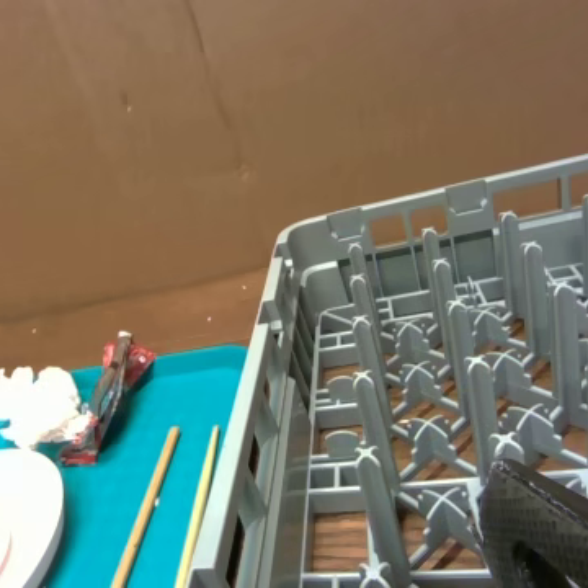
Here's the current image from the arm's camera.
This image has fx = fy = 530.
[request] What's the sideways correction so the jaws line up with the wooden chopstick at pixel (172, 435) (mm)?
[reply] left: 43 mm
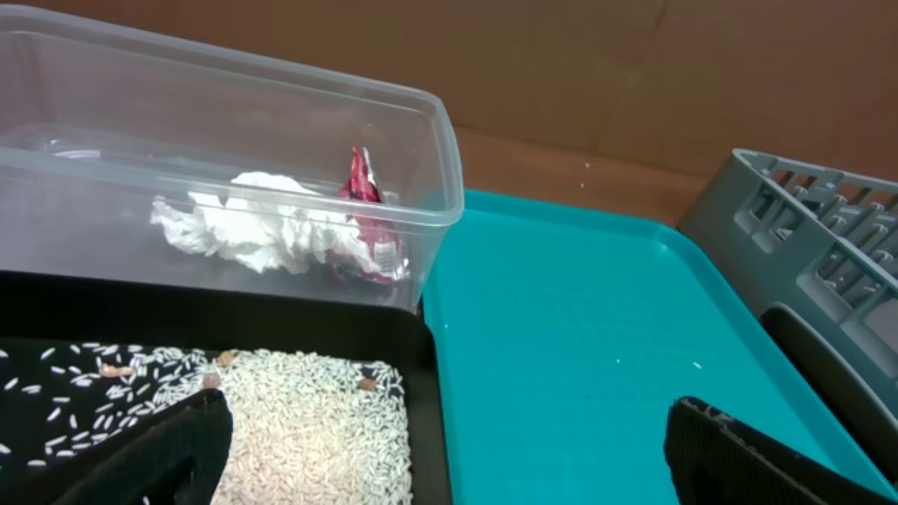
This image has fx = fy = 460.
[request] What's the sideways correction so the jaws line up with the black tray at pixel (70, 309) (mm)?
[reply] left: 197 mm
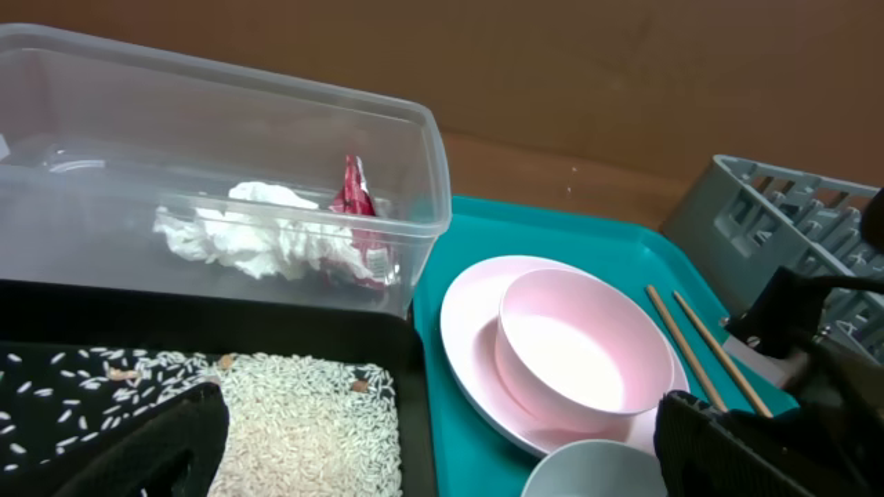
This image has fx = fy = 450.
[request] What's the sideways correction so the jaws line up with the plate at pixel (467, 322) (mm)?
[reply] right: 18 mm
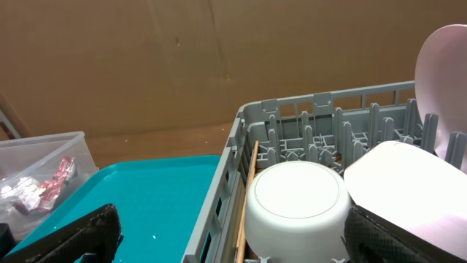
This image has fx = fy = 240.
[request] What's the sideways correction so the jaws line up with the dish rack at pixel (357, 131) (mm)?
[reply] right: 225 mm
